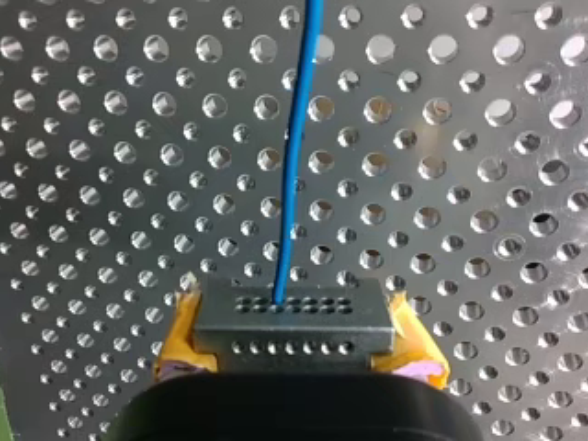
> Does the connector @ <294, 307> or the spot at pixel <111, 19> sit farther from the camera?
the spot at pixel <111, 19>
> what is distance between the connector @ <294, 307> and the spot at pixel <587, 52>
0.13 m
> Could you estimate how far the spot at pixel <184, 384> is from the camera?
0.08 m
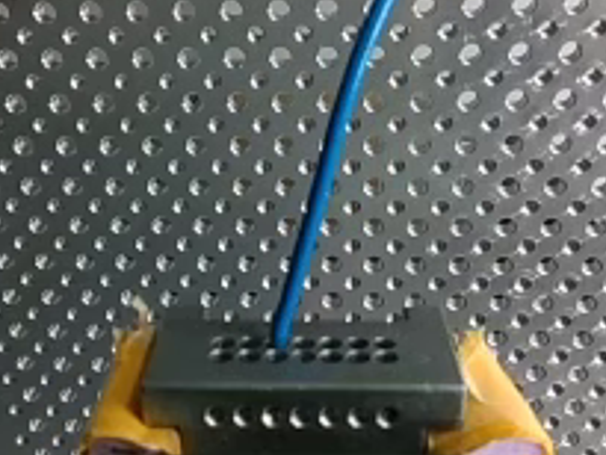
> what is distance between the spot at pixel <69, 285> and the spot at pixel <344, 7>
0.19 m
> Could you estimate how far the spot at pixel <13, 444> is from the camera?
0.49 m
